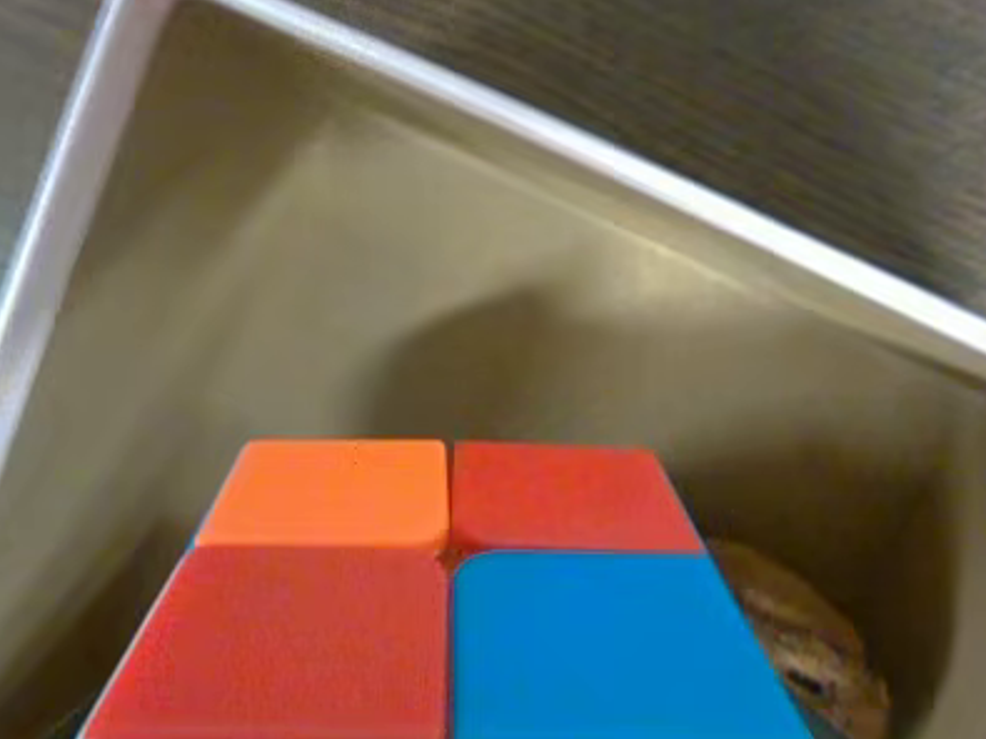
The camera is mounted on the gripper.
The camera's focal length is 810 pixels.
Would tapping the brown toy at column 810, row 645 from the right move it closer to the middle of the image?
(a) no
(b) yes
(b)
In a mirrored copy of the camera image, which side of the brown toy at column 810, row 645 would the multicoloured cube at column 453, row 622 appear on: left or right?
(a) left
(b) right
(b)
